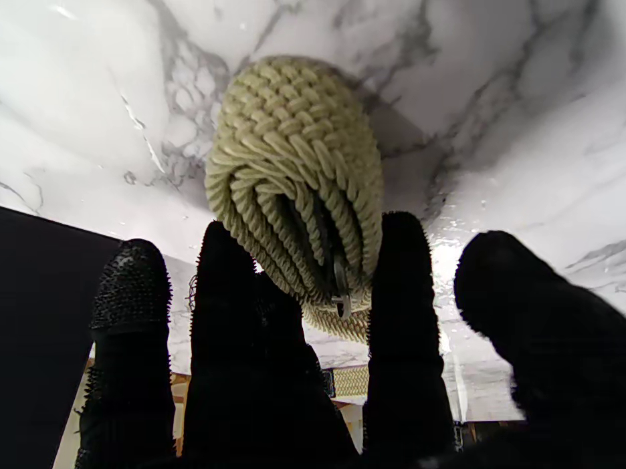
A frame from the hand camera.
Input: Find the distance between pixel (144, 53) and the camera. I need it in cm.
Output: The depth is 9.4 centimeters.
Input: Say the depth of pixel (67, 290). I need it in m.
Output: About 0.160 meters from the camera.
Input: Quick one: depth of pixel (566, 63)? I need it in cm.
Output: Looks like 9.1 centimeters.
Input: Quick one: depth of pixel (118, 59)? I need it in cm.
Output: Somewhere near 9.5 centimeters.
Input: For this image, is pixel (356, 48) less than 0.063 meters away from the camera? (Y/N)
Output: N
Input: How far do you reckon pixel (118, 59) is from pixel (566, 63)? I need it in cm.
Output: roughly 11.5 centimeters
